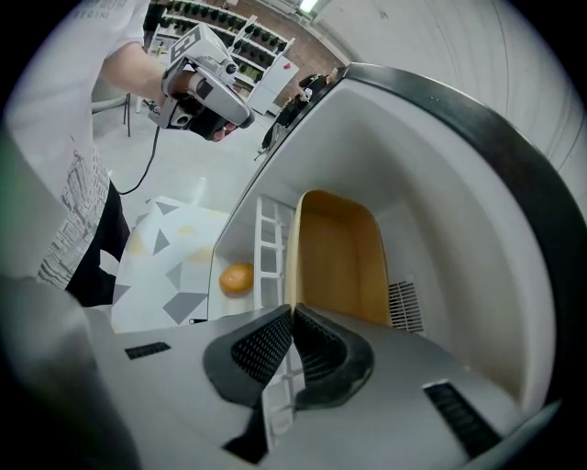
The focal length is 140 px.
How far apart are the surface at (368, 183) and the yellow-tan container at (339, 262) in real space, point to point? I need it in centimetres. approx 10.9 cm
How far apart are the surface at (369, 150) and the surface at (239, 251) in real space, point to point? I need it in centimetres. approx 31.4 cm
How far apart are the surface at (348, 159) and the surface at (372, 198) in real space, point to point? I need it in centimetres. approx 8.2 cm
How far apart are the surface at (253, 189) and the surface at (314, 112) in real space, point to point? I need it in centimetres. approx 11.5 cm
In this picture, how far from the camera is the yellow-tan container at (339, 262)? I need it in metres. That's 0.163 m.
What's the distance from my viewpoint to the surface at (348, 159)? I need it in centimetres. Its depth is about 13.5 cm.
